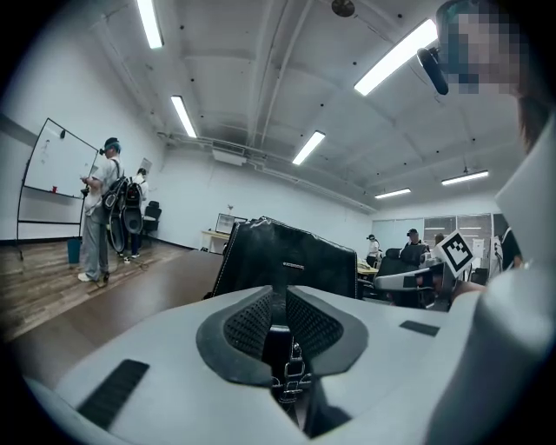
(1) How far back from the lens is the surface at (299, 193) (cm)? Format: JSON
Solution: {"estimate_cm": 453.4}
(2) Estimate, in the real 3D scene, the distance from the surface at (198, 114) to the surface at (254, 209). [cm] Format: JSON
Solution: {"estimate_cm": 308.4}
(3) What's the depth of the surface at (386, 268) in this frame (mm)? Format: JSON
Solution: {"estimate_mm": 1690}
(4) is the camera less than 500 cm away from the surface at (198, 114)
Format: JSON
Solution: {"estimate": true}
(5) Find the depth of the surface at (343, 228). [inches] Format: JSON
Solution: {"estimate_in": 197.5}
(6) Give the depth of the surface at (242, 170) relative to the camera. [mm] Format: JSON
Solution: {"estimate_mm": 4044}
